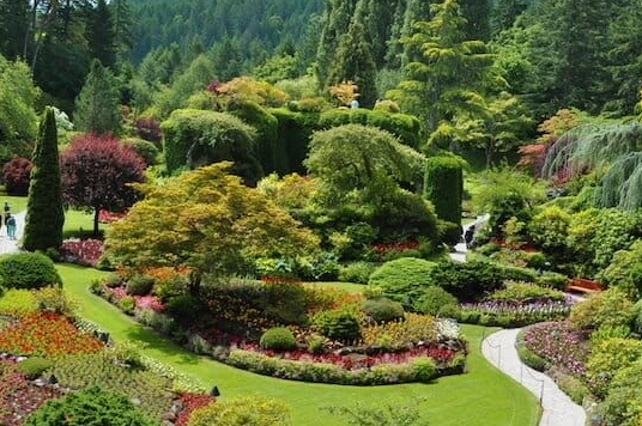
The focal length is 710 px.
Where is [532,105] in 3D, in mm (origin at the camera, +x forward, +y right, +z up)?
(58817, 17000, 8674)

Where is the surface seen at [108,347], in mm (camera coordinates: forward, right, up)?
(17752, -5417, -3435)

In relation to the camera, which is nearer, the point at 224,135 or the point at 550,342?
the point at 550,342

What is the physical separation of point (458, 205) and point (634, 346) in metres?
17.5

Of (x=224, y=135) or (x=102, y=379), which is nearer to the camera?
(x=102, y=379)

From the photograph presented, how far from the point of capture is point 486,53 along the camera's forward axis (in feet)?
189

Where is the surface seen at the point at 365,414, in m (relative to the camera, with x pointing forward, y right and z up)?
(12.15, 0.75, -3.42)

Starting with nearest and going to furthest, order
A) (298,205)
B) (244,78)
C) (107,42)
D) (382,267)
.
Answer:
1. (382,267)
2. (298,205)
3. (244,78)
4. (107,42)

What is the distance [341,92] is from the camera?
47.7 m

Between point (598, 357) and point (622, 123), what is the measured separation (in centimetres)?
1678

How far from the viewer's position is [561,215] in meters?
31.0

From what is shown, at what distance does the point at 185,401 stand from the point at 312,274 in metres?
12.9

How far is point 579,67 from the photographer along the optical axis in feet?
187

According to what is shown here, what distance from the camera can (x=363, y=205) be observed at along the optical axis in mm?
31677

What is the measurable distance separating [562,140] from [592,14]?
95.8 ft

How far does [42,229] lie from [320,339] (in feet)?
45.5

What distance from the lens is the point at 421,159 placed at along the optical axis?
1343 inches

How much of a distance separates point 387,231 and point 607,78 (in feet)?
107

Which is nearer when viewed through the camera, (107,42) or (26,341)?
(26,341)

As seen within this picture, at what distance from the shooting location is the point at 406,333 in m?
20.2

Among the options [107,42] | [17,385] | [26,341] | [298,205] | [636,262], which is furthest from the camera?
[107,42]

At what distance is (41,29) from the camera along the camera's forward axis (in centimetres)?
6374

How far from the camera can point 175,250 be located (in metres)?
21.2
